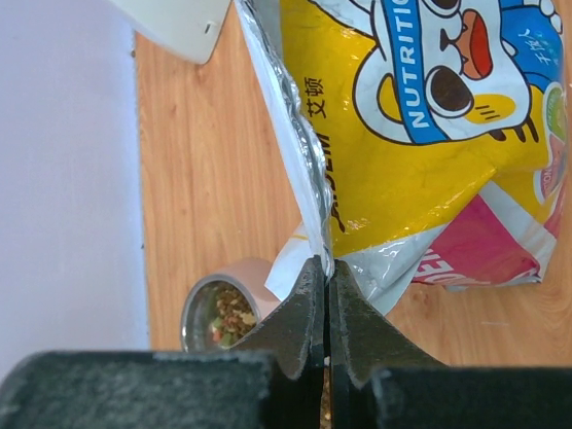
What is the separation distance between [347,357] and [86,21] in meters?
0.786

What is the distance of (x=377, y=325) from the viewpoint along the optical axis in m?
0.089

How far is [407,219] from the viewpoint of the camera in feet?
0.560

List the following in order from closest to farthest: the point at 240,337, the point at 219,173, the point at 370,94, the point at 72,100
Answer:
the point at 370,94 → the point at 240,337 → the point at 219,173 → the point at 72,100

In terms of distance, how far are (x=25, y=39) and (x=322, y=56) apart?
620 mm

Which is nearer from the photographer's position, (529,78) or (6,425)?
(6,425)

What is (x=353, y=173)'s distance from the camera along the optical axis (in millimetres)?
170

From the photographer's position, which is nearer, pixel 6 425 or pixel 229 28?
pixel 6 425

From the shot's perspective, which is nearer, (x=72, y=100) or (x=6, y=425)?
(x=6, y=425)

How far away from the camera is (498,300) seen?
1.133ft

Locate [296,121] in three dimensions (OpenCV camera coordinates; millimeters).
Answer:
(3, -27, 130)

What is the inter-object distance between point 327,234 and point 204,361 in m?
0.097

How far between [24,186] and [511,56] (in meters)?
0.602

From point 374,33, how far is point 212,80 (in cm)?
45.2

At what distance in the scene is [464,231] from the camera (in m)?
0.224

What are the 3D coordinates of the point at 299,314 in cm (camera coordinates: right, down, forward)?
(0.3, 2.2, 9.6)

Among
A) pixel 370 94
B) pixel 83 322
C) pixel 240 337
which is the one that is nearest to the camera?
pixel 370 94

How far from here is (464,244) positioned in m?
0.235

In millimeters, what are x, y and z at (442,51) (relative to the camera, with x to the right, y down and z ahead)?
(70, -73, 192)

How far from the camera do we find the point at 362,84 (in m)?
0.179

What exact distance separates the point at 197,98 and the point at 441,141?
496 mm

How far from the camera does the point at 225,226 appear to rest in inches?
22.41

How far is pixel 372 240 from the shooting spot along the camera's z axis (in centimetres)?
16.5
